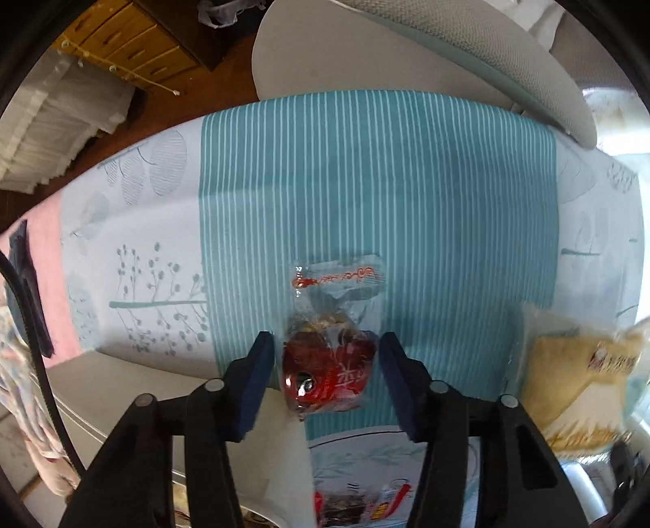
Question: the spot at pixel column 329, row 65 vs the small red snack packet at column 326, row 371, which is further away
Use a full sentence.
Answer: Of the two, the spot at pixel column 329, row 65 and the small red snack packet at column 326, row 371, the farther is the spot at pixel column 329, row 65.

Question: the spot at pixel column 234, row 366 vs the spot at pixel column 361, row 240, which is further away
Use a full sentence.
Answer: Of the two, the spot at pixel column 234, row 366 and the spot at pixel column 361, row 240, the farther is the spot at pixel column 361, row 240.

Question: the spot at pixel column 414, row 472 vs the teal striped cloth at column 366, row 182, which is further away
Use a full sentence.
Answer: Of the two, the spot at pixel column 414, row 472 and the teal striped cloth at column 366, row 182, the farther is the spot at pixel column 414, row 472.

Question: the spot at pixel column 329, row 229 vs the spot at pixel column 201, row 401, which is further away
Use a full sentence.
Answer: Of the two, the spot at pixel column 329, row 229 and the spot at pixel column 201, row 401, the farther is the spot at pixel column 329, row 229.

Question: For this image, determine the depth of the spot at pixel column 215, row 376. Use a full sentence.
Answer: The z-distance from the camera to the spot at pixel column 215, row 376 is 5.8 inches.

